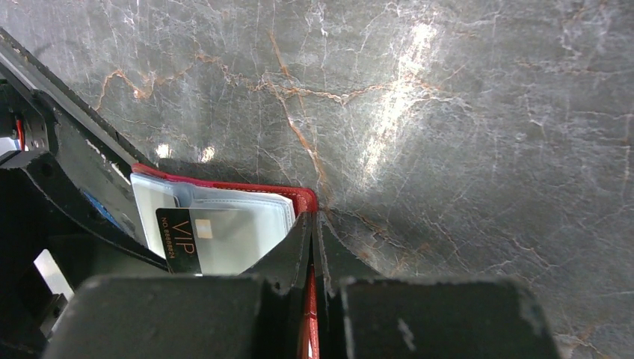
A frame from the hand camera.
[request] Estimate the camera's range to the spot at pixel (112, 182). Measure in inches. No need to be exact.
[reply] 11 in
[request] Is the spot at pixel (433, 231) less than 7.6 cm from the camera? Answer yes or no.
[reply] no
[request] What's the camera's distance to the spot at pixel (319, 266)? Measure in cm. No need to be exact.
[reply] 9 cm
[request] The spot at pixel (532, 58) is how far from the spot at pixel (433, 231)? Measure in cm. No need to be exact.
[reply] 6 cm
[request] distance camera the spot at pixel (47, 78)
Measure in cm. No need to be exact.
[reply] 32 cm
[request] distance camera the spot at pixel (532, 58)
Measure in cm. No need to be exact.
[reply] 9 cm
